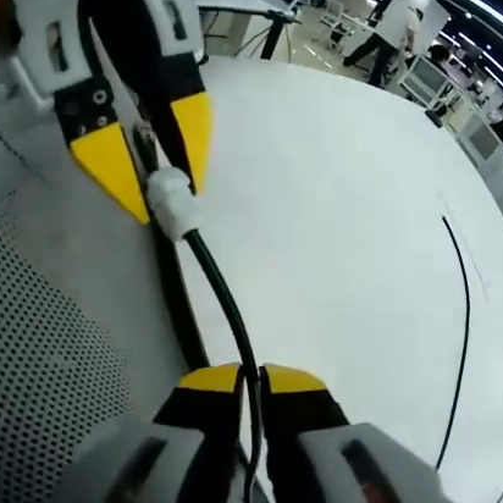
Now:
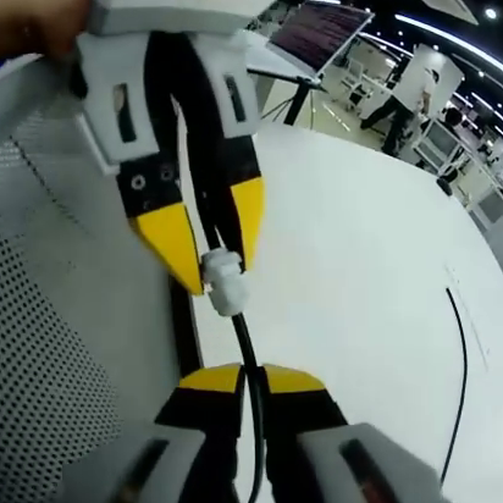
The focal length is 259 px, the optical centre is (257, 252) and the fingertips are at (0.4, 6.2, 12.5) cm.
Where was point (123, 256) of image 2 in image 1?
[103, 212]
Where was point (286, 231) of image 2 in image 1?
[264, 161]
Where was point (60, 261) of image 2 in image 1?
[41, 224]
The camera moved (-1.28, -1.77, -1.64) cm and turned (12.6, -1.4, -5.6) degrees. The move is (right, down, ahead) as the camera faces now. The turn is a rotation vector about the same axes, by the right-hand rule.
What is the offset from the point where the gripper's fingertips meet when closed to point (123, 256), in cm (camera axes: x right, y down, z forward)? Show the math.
Match in image 1: (103, 212)
Lens distortion: too large to triangulate
Estimated depth ≈ 26.5 cm
Right of the camera ≈ -15.1 cm
Down from the camera ≈ 0.5 cm
From the fingertips = (right, down, depth) − fingertips = (-15.1, 0.5, 26.5) − (0.4, 6.2, 12.5) = (-15.5, -5.7, 14.0) cm
Is that point where the fingertips would close? no
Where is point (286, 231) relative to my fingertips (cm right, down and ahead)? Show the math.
Match in image 1: (264, 161)
Lens distortion: too large to triangulate
Estimated depth ≈ 37.5 cm
Right of the camera = (x − centre x) × depth / focal length = (286 − 257) × 37.5 / 259 = 4.2 cm
Down from the camera = (y − centre y) × depth / focal length = (231 − 252) × 37.5 / 259 = -3.0 cm
From the fingertips = (right, down, depth) − fingertips = (4.2, -3.0, 37.5) − (0.4, 6.2, 12.5) = (3.8, -9.2, 25.0) cm
Is that point where the fingertips would close? no
